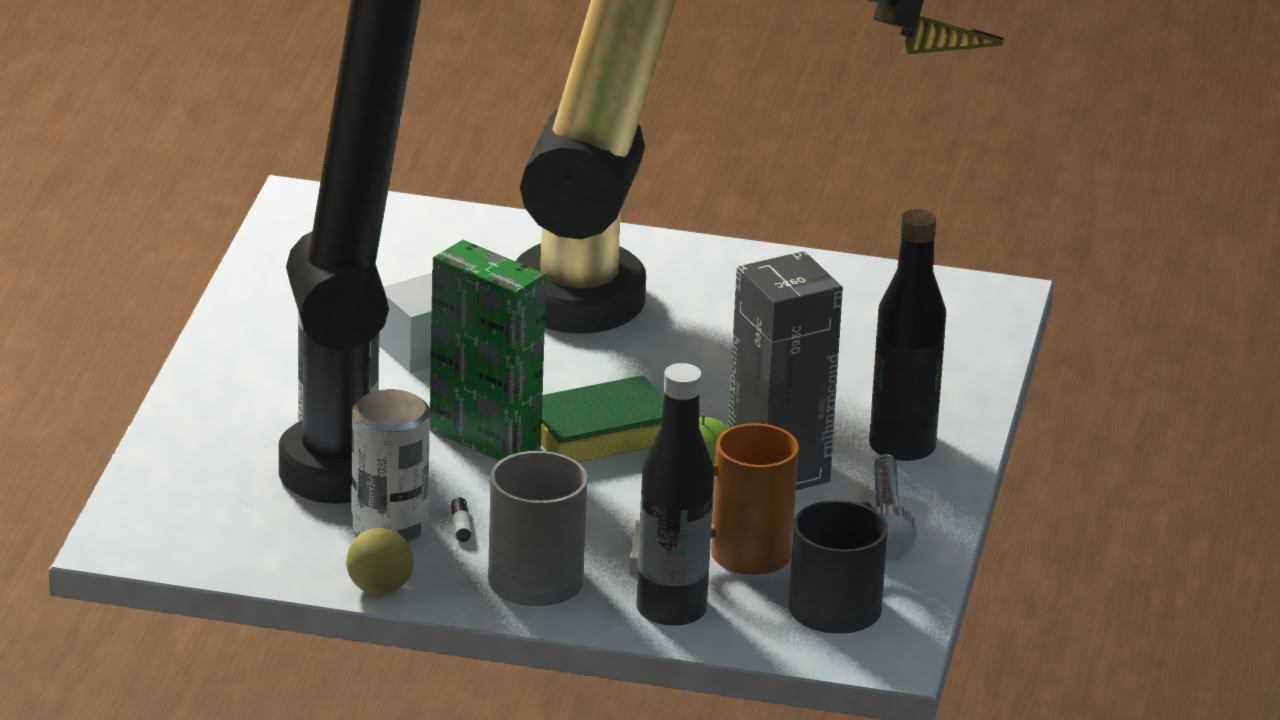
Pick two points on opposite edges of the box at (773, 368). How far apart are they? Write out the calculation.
Actual span ≈ 9.3 cm
Edges: (731, 366), (836, 372)
Span in the image = √((836 - 731)² + (372 - 366)²) = 105 px
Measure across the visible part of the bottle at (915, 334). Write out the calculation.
Actual span ≈ 6.0 cm
Edges: (876, 332), (944, 337)
Span in the image = √((944 - 876)² + (337 - 332)²) = 68 px
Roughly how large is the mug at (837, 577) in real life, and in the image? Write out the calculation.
Actual span ≈ 11.5 cm
Edges: (834, 633), (842, 500)
Span in the image = √((842 - 834)² + (633 - 500)²) = 133 px
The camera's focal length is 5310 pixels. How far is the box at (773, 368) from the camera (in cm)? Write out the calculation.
Distance from the camera = focal length · actual span / span in the image = 5310 · 9.3 / 105 = 470.3 cm
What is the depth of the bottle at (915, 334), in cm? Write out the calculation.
Distance from the camera = focal length · actual span / span in the image = 5310 · 6.0 / 68 = 468.5 cm
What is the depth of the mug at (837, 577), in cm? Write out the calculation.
Distance from the camera = focal length · actual span / span in the image = 5310 · 11.5 / 133 = 459.1 cm
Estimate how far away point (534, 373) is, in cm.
465.1
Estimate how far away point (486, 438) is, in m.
4.679
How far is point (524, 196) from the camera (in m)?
4.819
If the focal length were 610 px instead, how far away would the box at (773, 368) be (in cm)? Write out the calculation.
Distance from the camera = focal length · actual span / span in the image = 610 · 9.3 / 105 = 54.0 cm
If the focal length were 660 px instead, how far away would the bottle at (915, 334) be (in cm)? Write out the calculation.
Distance from the camera = focal length · actual span / span in the image = 660 · 6.0 / 68 = 58.2 cm
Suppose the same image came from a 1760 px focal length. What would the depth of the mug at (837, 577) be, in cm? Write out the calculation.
Distance from the camera = focal length · actual span / span in the image = 1760 · 11.5 / 133 = 152.2 cm
